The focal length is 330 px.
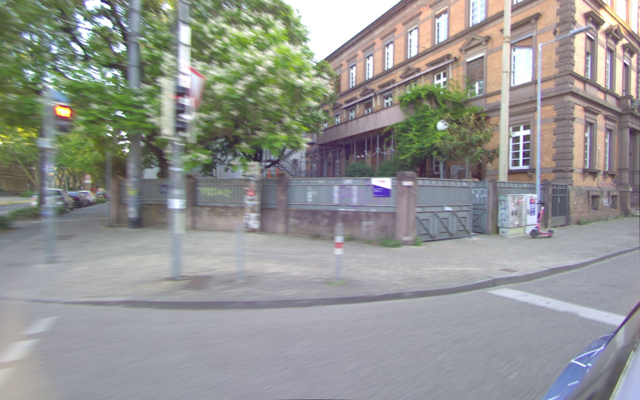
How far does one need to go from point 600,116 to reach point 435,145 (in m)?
8.88

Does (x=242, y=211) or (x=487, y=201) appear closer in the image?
(x=242, y=211)

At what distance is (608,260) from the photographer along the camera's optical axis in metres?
8.26

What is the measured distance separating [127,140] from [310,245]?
23932 mm

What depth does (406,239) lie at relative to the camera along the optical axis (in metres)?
8.93

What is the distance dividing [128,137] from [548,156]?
2727 centimetres

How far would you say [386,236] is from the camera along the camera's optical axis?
9.13 m

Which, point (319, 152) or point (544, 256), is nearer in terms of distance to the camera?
point (544, 256)

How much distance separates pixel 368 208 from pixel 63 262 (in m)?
7.28

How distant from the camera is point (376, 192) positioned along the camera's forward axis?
9.35m

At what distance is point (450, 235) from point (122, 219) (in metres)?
12.0

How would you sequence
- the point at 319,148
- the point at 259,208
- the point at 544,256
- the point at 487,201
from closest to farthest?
the point at 544,256, the point at 259,208, the point at 487,201, the point at 319,148

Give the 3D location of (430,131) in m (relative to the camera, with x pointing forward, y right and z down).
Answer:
(17.95, 6.23, -3.35)

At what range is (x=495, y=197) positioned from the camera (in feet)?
37.1

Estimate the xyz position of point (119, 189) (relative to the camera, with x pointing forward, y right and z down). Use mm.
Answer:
(12966, -7680, -264)

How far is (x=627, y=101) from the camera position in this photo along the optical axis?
19111mm

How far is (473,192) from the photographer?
11914mm

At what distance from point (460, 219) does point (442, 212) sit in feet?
3.05

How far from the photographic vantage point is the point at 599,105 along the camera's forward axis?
56.0 ft

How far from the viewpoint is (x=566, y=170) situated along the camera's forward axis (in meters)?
15.4

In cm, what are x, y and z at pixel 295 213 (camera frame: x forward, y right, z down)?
(1019, -63, 51)

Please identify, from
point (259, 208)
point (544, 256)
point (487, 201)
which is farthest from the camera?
point (487, 201)
